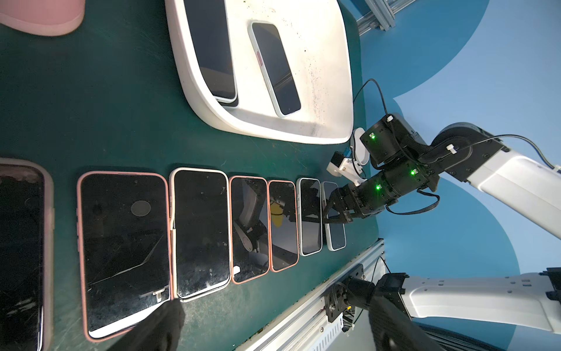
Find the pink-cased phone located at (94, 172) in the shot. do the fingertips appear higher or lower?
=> In the shot, the fingertips appear lower than the pink-cased phone located at (94, 172).
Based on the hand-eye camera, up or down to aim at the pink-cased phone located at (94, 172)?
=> Going by the hand-eye camera, the hand must shift toward the pink-cased phone located at (94, 172) up.
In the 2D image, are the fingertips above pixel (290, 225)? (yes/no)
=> No.
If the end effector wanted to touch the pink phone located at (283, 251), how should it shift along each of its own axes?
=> In the end effector's own frame, reaching the pink phone located at (283, 251) takes a move of 11 millimetres to the right, 170 millimetres down and 205 millimetres forward.
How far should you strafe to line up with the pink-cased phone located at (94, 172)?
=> The left-right offset of the pink-cased phone located at (94, 172) with respect to the end effector is 172 millimetres to the left.
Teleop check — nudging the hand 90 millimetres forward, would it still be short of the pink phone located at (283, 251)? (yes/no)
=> yes
